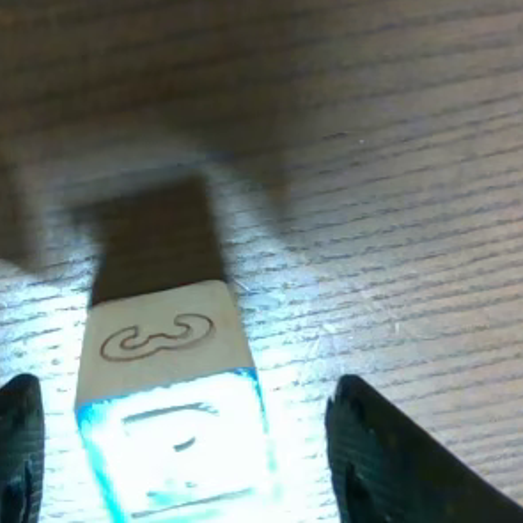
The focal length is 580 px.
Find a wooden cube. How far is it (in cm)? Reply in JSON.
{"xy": [167, 398], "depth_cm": 9.1}
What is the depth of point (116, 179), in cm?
10.9
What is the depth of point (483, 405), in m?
0.136
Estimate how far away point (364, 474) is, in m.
0.078
